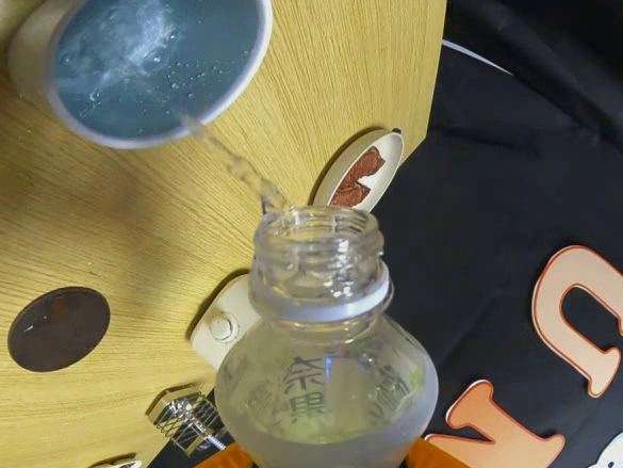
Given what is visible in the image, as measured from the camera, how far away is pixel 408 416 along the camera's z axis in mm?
74

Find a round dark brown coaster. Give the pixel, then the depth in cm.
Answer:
(59,328), 23.8 cm

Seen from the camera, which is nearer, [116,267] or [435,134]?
[116,267]

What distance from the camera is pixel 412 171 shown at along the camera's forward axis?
29.87 inches

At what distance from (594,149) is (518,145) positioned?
26.1 centimetres

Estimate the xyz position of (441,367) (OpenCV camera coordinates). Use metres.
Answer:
(0.240, 0.276, 0.567)

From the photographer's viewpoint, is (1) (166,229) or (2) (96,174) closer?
(2) (96,174)

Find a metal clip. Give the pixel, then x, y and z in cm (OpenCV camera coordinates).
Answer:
(187, 418), at (-20.4, 32.4, 45.6)

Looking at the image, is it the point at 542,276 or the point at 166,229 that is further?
the point at 542,276

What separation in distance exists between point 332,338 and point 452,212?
0.693 m

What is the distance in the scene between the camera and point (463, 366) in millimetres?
561

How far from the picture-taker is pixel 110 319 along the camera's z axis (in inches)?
11.46

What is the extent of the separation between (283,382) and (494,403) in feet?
2.117

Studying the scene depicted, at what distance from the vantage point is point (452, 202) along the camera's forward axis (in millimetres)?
712

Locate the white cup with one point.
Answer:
[153, 48]

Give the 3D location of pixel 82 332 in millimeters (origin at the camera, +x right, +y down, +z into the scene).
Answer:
(-219, 95, 267)

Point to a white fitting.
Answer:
[223,323]

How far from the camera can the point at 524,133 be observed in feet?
2.498

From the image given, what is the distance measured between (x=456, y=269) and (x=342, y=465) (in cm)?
64.0

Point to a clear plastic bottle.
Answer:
(324,368)

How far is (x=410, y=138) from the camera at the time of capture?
64.2cm

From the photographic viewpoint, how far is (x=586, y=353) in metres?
0.520

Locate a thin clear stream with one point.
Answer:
(233,160)
